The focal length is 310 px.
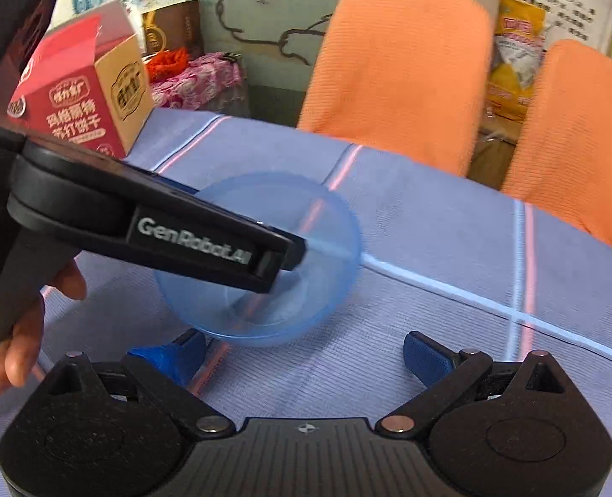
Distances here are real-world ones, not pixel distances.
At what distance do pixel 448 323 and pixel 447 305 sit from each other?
0.01 metres

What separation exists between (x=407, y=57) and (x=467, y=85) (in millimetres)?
131

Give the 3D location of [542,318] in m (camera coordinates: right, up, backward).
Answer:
(0.135, -0.039, -0.140)

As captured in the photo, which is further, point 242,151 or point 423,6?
point 423,6

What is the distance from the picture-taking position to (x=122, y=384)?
0.242ft

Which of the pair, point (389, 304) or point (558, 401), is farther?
point (389, 304)

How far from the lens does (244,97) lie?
1298 mm

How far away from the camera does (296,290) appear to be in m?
0.15

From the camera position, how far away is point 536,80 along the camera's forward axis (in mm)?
451

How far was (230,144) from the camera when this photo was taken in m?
0.24

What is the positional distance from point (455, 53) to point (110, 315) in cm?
64.3

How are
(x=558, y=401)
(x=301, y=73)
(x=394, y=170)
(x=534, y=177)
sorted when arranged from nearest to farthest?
(x=558, y=401), (x=394, y=170), (x=534, y=177), (x=301, y=73)

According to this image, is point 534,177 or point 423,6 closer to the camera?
point 423,6

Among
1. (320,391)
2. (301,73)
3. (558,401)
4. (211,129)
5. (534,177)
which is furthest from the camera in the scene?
(301,73)

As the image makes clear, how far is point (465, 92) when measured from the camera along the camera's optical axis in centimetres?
48.4

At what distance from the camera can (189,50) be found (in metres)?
1.14

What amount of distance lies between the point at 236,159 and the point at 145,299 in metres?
0.12

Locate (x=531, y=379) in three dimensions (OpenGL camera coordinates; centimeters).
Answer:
(6.4, -3.7, -6.7)

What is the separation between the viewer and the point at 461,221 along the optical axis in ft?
0.61

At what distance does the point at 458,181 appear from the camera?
0.21 metres

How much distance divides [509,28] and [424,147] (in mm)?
561

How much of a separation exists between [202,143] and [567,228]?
1.013 feet

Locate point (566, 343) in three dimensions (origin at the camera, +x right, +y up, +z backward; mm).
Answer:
(149, -54, -128)
